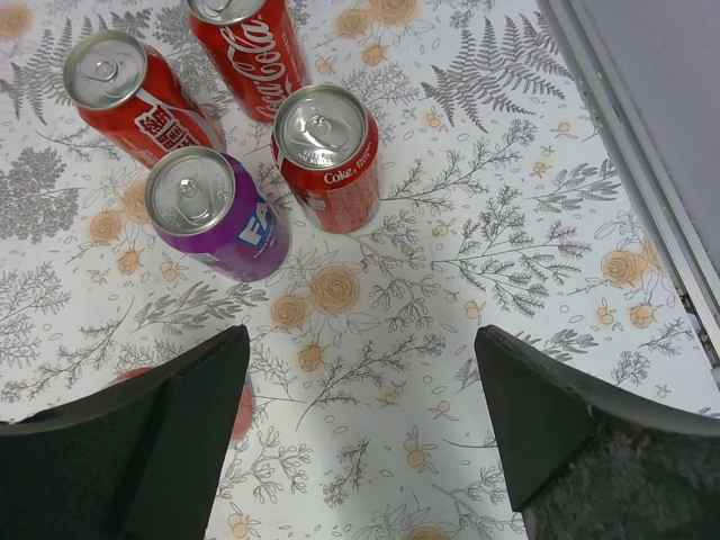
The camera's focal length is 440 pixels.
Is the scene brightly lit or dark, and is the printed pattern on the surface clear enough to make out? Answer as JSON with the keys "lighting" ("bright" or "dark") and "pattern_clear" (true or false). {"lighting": "bright", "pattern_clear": true}
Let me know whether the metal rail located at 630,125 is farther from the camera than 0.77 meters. no
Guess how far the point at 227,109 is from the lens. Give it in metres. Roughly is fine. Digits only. 0.39
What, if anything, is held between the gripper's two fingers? Nothing is held between the gripper's fingers.
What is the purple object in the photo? A Fanta soda can
